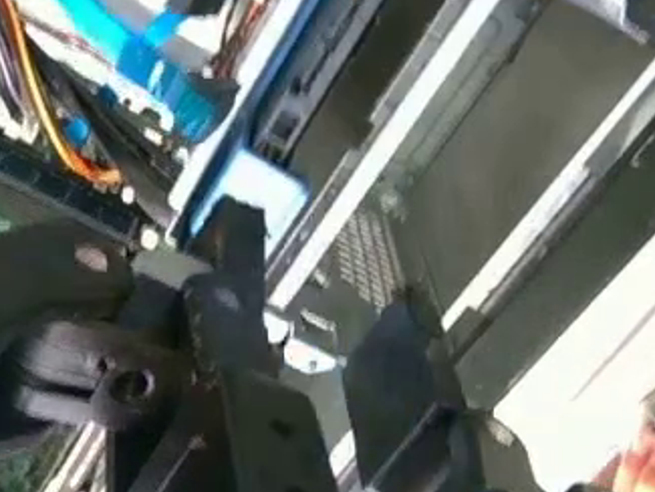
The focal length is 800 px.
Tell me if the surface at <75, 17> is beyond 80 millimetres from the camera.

yes

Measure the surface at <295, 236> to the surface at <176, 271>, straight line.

106 millimetres

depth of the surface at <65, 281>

97 millimetres

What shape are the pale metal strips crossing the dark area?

They are long, straight and narrow.

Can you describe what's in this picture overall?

A black gripper reaches in from the bottom of the view towards what looks like the open inside of a computer case. Pale metal rails run diagonally across dark, empty bays, and there are bundled wires and some bright blue material at the top left. Something skin-coloured, perhaps part of a hand, shows at the lower right edge.

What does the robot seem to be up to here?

Probably working inside an open computer case

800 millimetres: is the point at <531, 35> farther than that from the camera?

no

